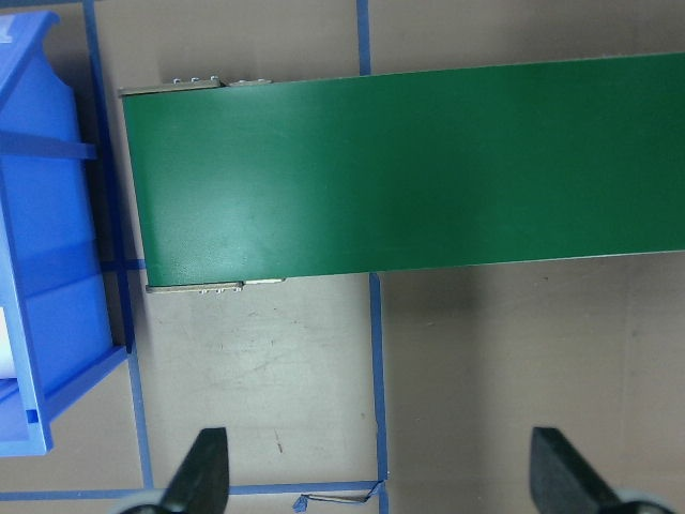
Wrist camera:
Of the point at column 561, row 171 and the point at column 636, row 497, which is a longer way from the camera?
the point at column 636, row 497
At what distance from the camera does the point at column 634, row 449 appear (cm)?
about 49.2 cm
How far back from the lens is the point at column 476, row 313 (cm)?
about 47.3 cm
